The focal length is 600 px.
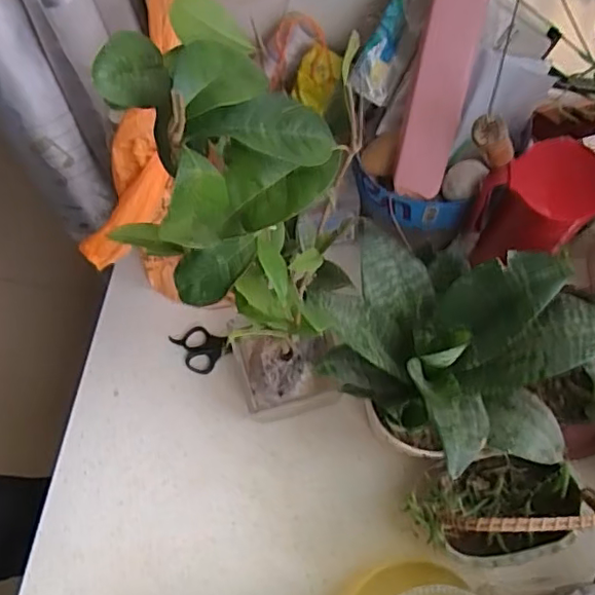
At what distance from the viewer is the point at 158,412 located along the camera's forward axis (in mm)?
653

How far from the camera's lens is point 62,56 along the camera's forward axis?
612 millimetres

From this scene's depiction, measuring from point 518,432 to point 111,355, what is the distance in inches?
17.31

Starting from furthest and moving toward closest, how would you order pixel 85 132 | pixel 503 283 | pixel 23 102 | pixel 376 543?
pixel 85 132 > pixel 23 102 > pixel 376 543 > pixel 503 283

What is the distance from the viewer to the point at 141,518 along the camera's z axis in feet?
2.013

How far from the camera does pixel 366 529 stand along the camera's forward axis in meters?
0.592

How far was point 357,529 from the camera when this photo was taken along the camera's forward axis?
0.593 m

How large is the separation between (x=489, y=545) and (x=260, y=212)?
0.430 m

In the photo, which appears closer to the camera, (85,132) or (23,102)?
(23,102)

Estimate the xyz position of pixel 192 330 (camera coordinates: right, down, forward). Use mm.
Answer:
(-117, 38, 675)

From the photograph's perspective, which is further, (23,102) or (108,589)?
(23,102)

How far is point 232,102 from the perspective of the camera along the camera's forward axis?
275mm

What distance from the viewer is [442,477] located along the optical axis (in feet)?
1.776

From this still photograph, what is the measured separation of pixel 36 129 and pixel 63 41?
0.136 meters

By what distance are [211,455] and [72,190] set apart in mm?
412

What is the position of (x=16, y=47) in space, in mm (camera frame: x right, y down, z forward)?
(-269, -239, 596)

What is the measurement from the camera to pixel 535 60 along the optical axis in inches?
21.64

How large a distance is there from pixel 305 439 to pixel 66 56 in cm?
45.4

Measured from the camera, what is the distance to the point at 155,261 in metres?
0.651

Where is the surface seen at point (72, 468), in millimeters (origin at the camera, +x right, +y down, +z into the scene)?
(-238, 181, 634)

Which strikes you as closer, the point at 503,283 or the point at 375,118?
the point at 503,283

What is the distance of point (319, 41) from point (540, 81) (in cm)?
21.4

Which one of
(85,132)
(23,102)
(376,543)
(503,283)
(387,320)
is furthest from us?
(85,132)
